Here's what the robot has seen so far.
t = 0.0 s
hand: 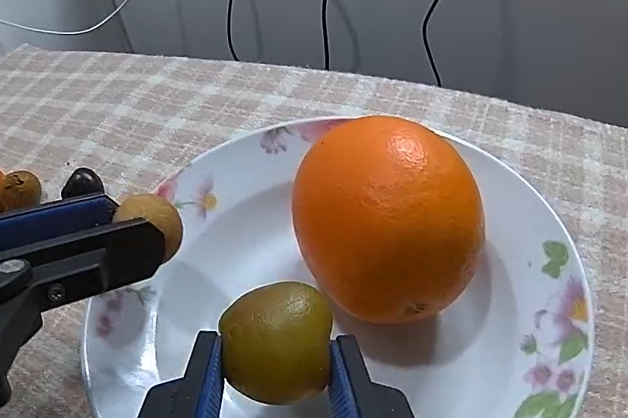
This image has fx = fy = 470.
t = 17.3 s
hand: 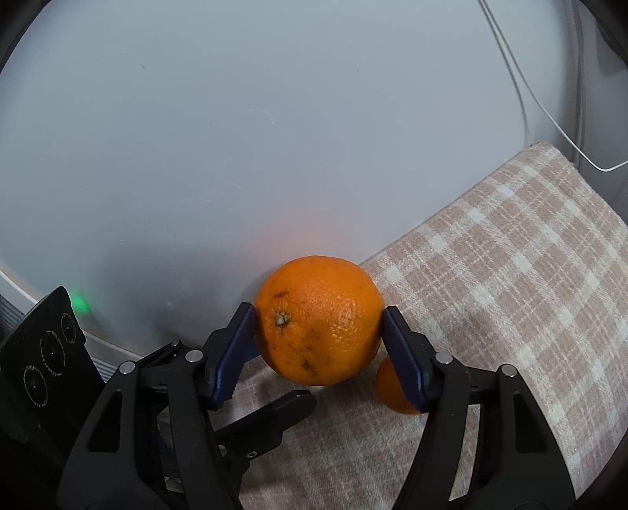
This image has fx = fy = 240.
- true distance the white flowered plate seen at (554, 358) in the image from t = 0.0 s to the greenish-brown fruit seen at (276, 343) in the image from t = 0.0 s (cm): 9.0
